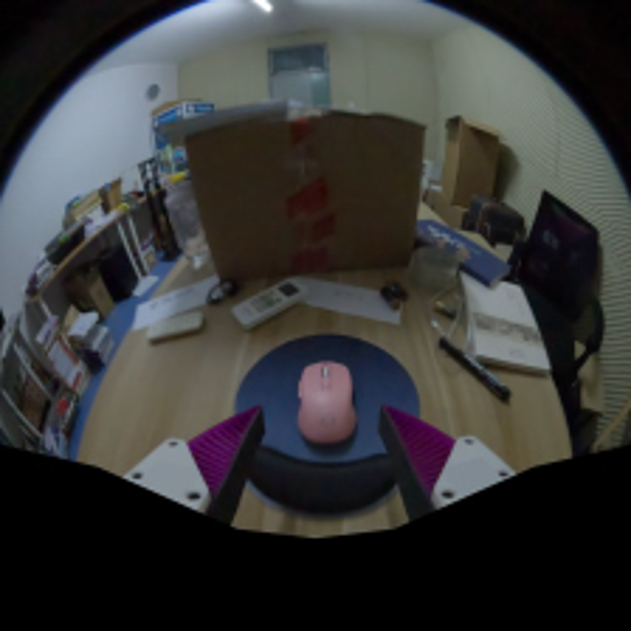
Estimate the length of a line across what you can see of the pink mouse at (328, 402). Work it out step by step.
Real span ≈ 5.1 cm
Edges: (302, 402), (350, 402)
Span in pixels = 350 − 302 = 48 px
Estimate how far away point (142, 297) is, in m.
1.77
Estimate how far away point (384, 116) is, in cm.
29.6
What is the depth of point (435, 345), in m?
0.35
